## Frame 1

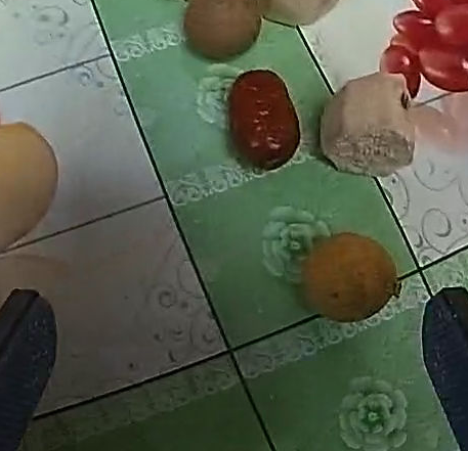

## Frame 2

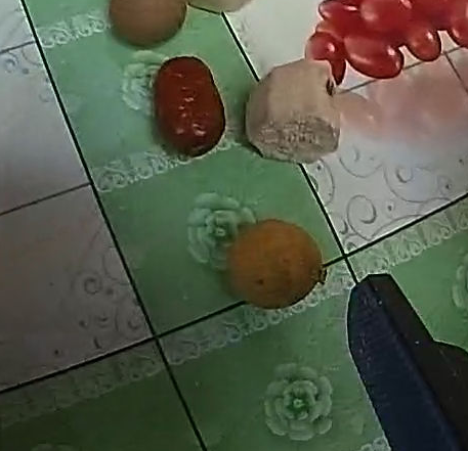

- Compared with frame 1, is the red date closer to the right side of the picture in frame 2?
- no
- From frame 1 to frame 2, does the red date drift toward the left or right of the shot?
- left
